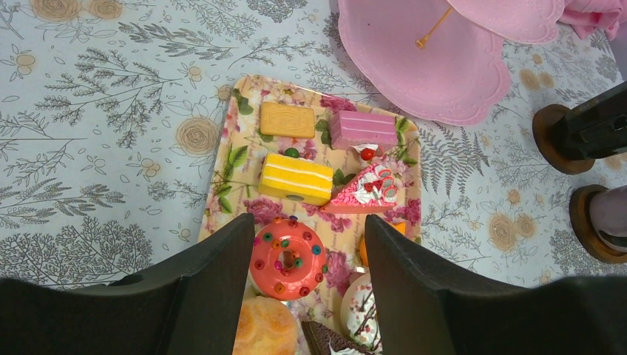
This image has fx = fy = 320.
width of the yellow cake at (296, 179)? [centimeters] 3.8 cm.
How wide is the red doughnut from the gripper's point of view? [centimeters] 6.4 cm.
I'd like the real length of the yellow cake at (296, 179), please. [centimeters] 6.5 cm.
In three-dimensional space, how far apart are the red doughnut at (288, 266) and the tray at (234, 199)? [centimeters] 8.1 cm.
